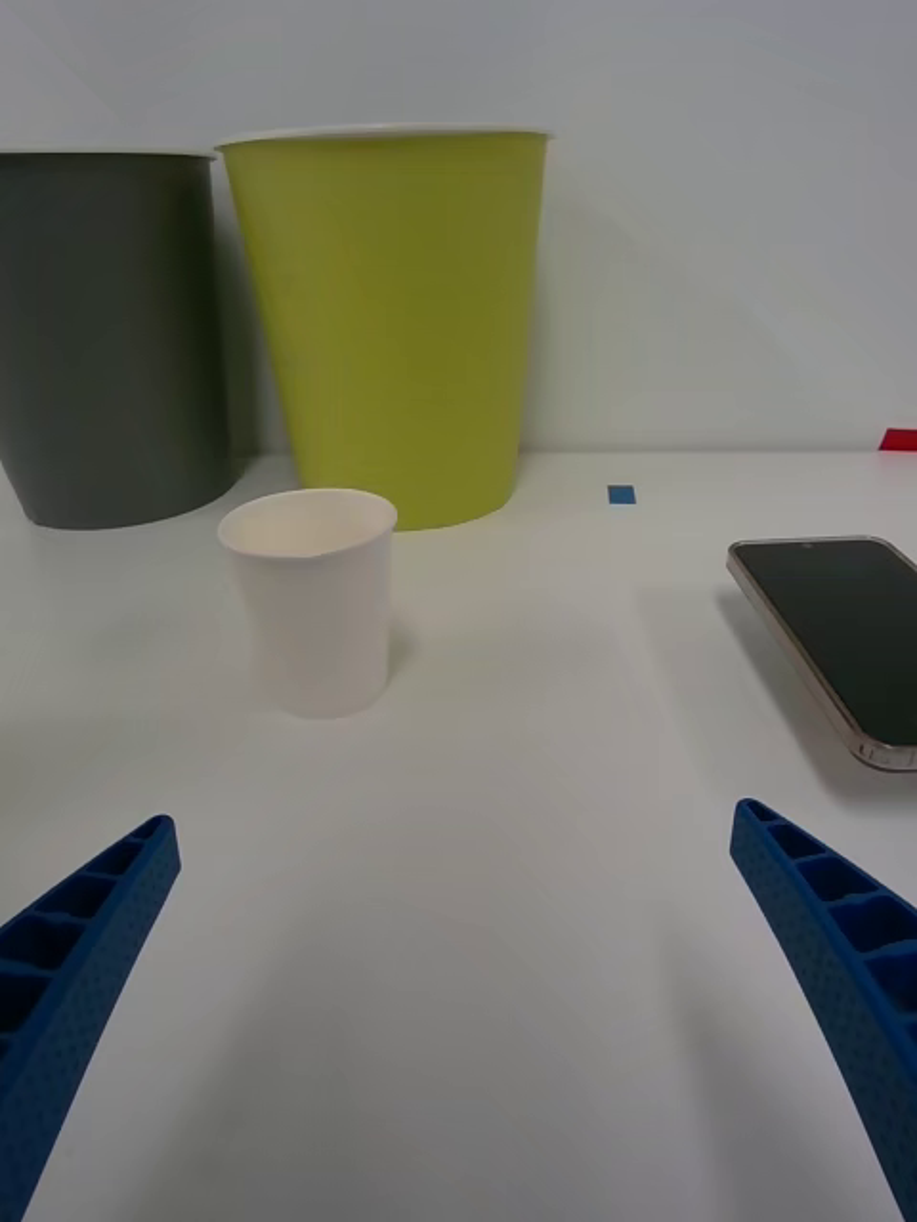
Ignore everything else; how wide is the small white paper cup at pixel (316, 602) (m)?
0.060 m.

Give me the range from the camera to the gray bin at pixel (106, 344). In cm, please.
46.4 cm.

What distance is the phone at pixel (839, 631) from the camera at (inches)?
11.9 in.

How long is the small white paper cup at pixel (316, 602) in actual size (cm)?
10.0 cm.

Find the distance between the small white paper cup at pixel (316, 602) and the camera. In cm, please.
28.8 cm.

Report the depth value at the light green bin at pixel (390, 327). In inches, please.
17.1 in.

